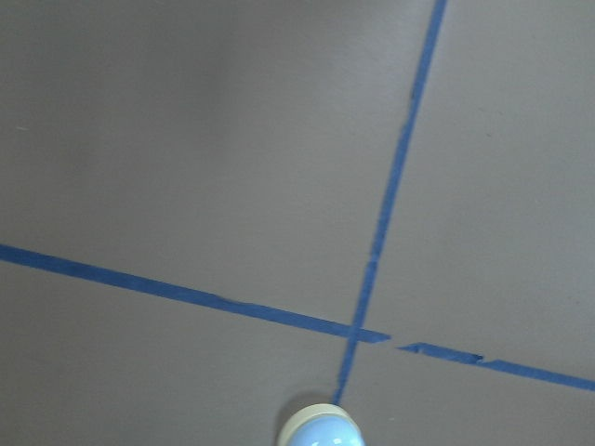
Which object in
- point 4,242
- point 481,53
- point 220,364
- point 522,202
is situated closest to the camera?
point 4,242

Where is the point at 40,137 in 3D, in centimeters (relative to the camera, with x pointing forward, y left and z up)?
(27.0, 16.1, 5.5)

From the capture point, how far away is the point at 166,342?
0.30m

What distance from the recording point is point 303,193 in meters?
0.32

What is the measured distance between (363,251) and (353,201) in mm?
40

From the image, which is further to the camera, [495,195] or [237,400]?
[495,195]

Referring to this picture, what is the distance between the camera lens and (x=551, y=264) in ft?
1.26

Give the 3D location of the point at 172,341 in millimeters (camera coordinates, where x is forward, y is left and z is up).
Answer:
(302, 88, -81)

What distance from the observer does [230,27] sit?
0.29 metres

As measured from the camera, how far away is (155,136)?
11.34 inches

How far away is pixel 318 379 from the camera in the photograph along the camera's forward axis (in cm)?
33.3

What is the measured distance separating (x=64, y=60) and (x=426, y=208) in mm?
275

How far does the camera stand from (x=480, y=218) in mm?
361

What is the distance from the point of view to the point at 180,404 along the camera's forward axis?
307 mm

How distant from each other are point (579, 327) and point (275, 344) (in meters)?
0.29

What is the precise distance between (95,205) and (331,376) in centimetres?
21.2

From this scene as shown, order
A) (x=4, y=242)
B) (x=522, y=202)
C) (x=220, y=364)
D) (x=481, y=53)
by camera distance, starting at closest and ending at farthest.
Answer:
(x=4, y=242) < (x=220, y=364) < (x=481, y=53) < (x=522, y=202)

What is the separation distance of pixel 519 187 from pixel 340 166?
164 mm

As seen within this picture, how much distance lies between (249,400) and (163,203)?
0.16 meters

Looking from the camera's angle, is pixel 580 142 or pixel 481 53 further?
pixel 580 142

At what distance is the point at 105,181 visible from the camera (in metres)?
0.28

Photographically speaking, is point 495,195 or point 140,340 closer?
point 140,340

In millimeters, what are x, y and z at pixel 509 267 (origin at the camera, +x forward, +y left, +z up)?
(373, -183, -36)
